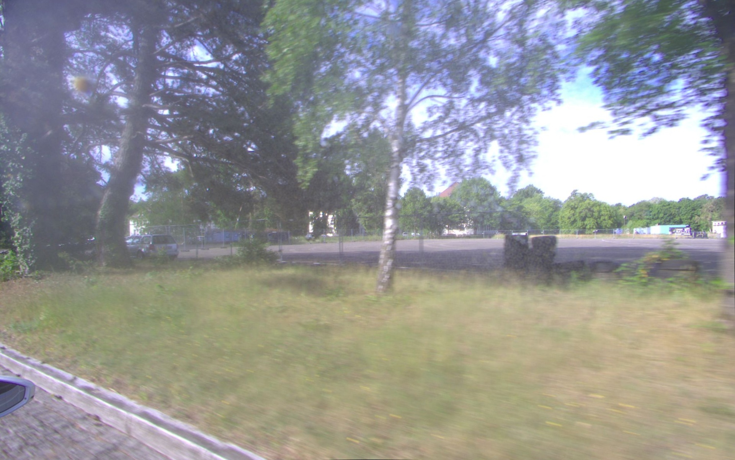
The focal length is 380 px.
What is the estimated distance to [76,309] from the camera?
566 centimetres

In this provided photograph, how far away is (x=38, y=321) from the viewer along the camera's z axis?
17.4 feet

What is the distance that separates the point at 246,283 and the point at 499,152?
597cm

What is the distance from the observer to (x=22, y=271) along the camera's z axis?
9.67 metres

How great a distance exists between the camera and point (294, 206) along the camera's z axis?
40.2 ft

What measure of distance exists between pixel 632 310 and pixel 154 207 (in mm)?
59779

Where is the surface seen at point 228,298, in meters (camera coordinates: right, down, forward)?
(-2.51, 1.07, 6.77)

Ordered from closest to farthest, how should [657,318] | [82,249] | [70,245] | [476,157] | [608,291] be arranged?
[657,318] → [608,291] → [476,157] → [70,245] → [82,249]

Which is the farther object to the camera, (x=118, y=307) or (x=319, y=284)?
(x=319, y=284)

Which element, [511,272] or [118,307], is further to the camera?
[511,272]

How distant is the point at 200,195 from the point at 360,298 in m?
16.3

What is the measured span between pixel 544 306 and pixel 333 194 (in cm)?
797

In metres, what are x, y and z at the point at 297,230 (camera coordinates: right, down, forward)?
(-2.61, -0.23, 13.92)

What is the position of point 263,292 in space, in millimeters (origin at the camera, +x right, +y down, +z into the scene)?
(-2185, 1108, 7831)

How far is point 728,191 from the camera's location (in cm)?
404

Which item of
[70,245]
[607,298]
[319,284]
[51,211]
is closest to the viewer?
[607,298]

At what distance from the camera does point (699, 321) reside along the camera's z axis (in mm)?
4520

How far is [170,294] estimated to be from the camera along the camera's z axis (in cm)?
647

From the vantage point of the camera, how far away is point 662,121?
4.65 m

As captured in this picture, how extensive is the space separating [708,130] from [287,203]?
1109 centimetres

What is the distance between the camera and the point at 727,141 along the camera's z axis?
4048 millimetres

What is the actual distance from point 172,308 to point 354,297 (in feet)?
9.98

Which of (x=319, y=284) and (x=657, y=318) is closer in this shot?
(x=657, y=318)
